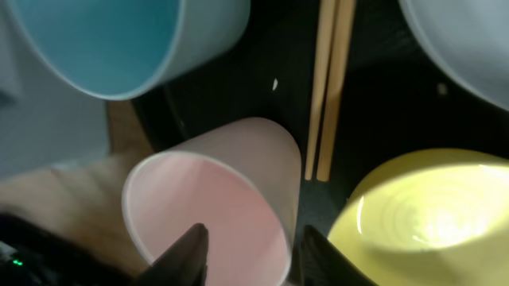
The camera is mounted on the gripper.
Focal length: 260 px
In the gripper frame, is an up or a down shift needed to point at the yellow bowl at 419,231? down
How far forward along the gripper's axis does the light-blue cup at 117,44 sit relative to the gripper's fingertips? roughly 5 cm
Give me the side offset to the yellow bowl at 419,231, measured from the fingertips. right: 10 cm
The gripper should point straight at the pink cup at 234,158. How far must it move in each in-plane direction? left: 1 cm, then up: 2 cm
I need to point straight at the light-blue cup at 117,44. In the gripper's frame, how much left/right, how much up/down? left: 6 cm, then up: 6 cm
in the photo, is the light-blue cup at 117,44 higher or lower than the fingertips higher
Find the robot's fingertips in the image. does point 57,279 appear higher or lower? lower
